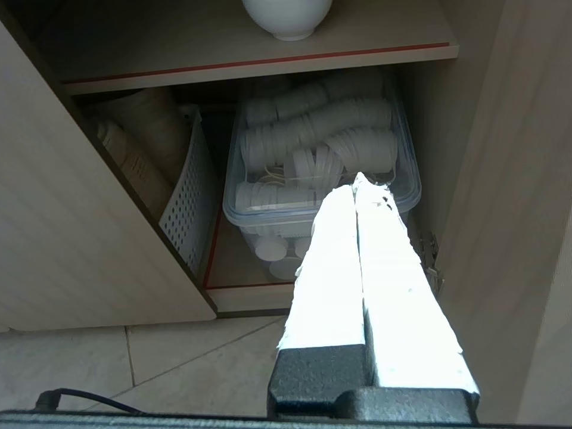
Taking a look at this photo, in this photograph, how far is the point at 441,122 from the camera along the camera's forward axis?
19.51 inches

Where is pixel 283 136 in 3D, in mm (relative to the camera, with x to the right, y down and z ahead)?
(-3, -139, 689)

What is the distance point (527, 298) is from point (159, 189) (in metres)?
0.561

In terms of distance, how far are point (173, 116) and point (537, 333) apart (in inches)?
26.25

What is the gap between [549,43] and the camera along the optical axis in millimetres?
239

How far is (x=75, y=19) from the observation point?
0.598 m

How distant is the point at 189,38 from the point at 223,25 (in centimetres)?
4.9

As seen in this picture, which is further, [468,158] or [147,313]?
[147,313]

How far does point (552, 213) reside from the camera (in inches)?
10.48

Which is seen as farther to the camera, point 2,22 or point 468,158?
point 468,158

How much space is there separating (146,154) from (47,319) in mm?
376

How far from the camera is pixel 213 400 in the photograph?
70.5 centimetres

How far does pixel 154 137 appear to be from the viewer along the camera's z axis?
2.304 ft

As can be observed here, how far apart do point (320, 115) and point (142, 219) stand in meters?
0.365

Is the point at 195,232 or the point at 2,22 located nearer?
the point at 2,22

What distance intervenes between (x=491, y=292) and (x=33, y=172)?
511 millimetres

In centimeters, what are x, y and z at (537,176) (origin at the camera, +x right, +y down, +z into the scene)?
(19.5, -3.0, 27.8)

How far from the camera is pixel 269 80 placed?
0.776 metres

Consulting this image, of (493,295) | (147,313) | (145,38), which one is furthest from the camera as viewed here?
(147,313)

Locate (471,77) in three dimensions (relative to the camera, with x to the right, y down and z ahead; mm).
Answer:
(192, -143, 380)

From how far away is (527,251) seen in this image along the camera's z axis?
0.308m

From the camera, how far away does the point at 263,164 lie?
69.4cm

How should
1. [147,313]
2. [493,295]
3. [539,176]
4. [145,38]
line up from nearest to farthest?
[539,176] → [493,295] → [145,38] → [147,313]
